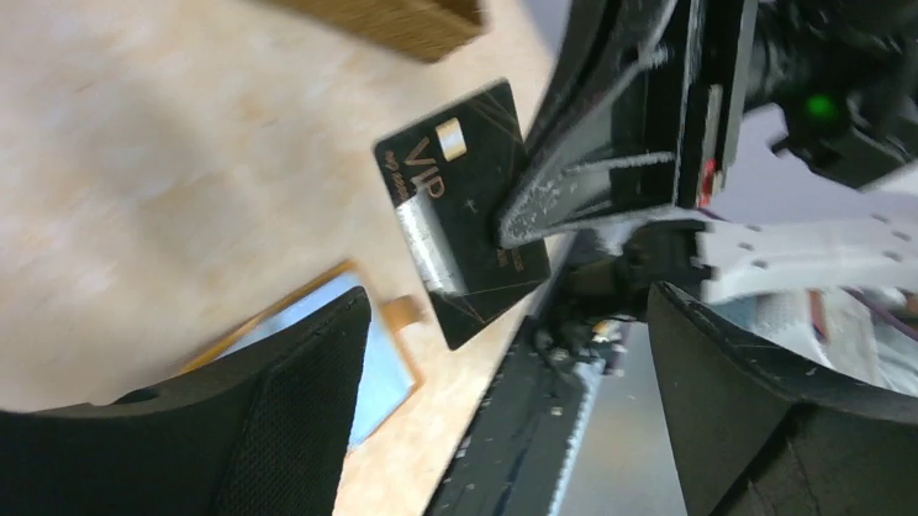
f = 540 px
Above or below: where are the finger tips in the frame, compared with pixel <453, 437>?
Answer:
Above.
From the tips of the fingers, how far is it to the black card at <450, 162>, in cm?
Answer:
Roughly 5.3 cm.
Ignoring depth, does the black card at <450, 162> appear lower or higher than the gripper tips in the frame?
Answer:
Higher.
